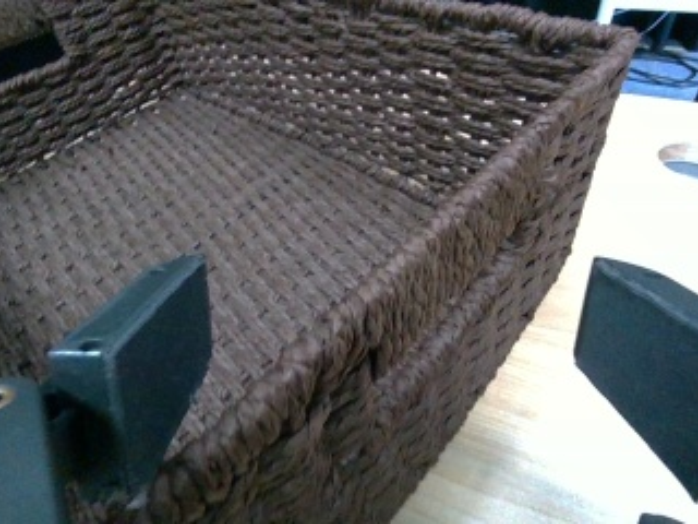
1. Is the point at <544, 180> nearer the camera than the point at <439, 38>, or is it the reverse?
point at <544, 180>
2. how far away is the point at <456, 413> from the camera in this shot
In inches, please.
7.2
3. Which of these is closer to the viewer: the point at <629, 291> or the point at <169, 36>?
point at <629, 291>
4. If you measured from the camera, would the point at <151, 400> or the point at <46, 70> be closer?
point at <151, 400>
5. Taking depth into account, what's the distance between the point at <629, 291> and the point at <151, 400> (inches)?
3.2
